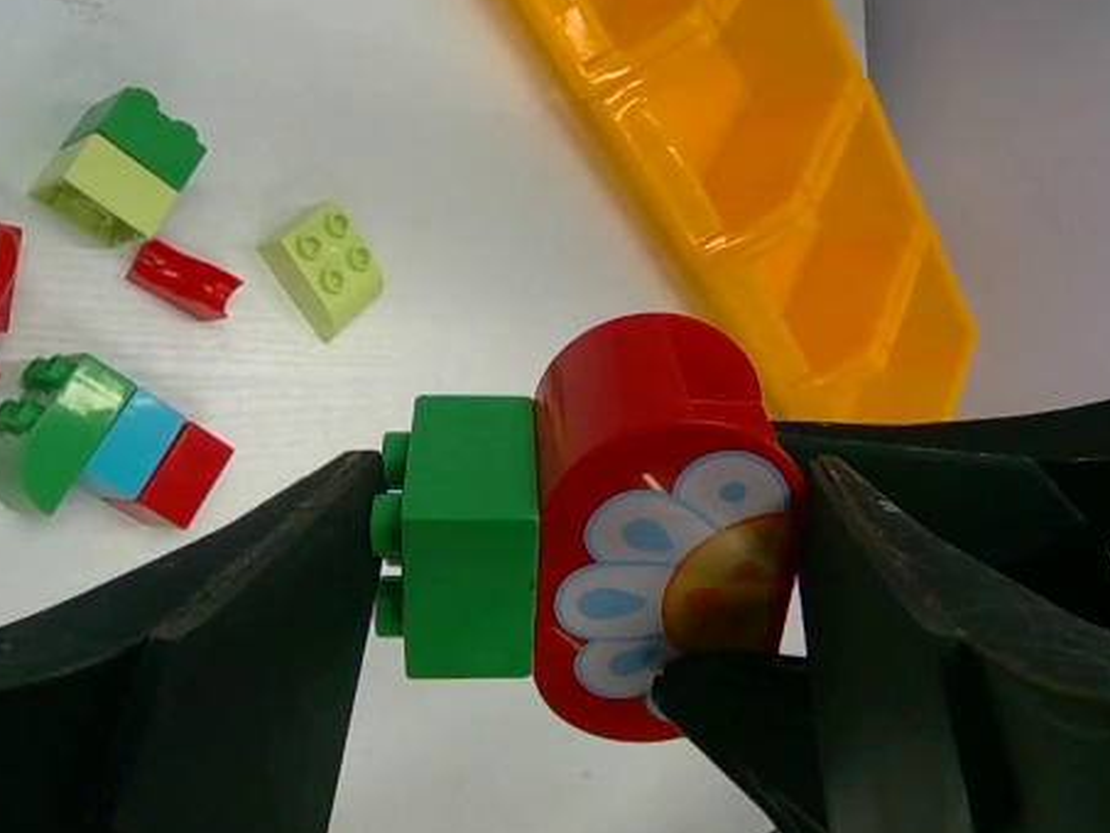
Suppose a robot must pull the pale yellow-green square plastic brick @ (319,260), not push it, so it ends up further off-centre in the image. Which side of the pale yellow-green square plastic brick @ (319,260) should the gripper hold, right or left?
left
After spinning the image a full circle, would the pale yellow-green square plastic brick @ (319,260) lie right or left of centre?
left
